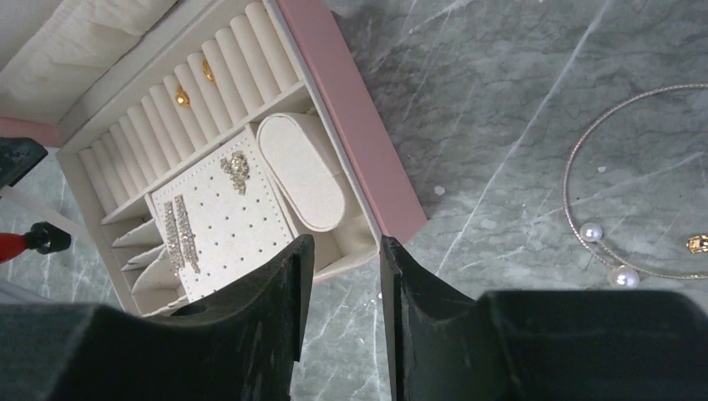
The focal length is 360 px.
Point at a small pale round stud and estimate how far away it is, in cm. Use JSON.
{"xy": [623, 276], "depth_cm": 21.9}
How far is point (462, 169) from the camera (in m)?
0.25
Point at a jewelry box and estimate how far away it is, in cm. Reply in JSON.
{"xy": [227, 154], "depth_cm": 22.9}
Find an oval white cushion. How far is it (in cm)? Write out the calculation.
Position in the image: (293, 139)
Edge pixels: (281, 113), (333, 229)
Apparent size = √((333 − 281)² + (229 − 113)²) = 127 px
Actual size ≈ 6.9 cm
Depth = focal length × actual size / apparent size = 360 × 6.9 / 127 = 19.6 cm
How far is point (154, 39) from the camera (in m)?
0.23
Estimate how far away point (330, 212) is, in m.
0.19
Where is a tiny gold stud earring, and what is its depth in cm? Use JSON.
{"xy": [180, 98], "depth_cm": 24.3}
